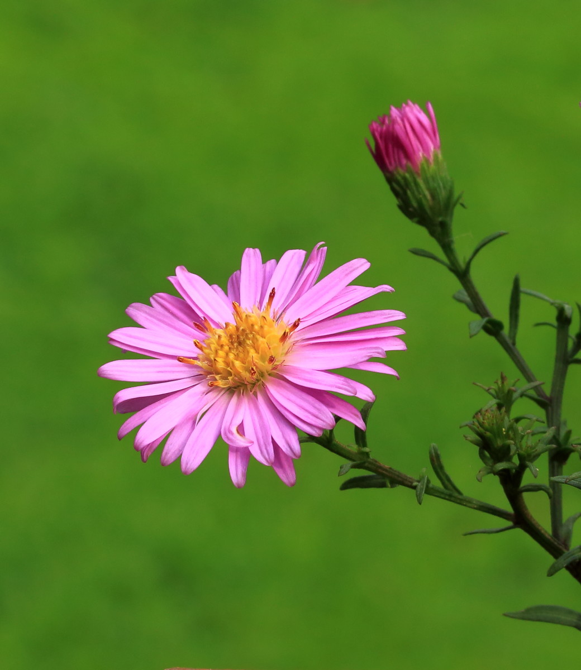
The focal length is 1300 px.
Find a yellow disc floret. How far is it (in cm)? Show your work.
Location: (243, 348)
Opposite edges: (201, 369), (298, 319)
Apparent span = sqrt((298 - 201)^2 + (369 - 319)^2) = 109 px
Actual span ≈ 1.2 cm
Depth = focal length * actual span / apparent span = 1300 * 1.2 / 109 = 14.3 cm
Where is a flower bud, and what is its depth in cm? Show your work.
Location: (415, 166)
Opposite edges: (393, 107), (443, 240)
Apparent span = sqrt((443 - 393)^2 + (240 - 107)^2) = 142 px
Actual span ≈ 1.8 cm
Depth = focal length * actual span / apparent span = 1300 * 1.8 / 142 = 16.5 cm
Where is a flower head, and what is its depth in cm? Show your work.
Location: (248, 362)
Opposite edges: (114, 410), (396, 311)
Apparent span = sqrt((396 - 114)^2 + (410 - 311)^2) = 299 px
Actual span ≈ 3.3 cm
Depth = focal length * actual span / apparent span = 1300 * 3.3 / 299 = 14.3 cm
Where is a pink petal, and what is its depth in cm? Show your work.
Location: (350, 322)
Opposite edges: (301, 332), (403, 312)
Apparent span = sqrt((403 - 301)^2 + (332 - 312)^2) = 104 px
Actual span ≈ 1.1 cm
Depth = focal length * actual span / apparent span = 1300 * 1.1 / 104 = 13.8 cm
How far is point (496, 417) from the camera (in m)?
0.139
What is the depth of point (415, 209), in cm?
16.3
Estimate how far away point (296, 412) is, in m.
0.132
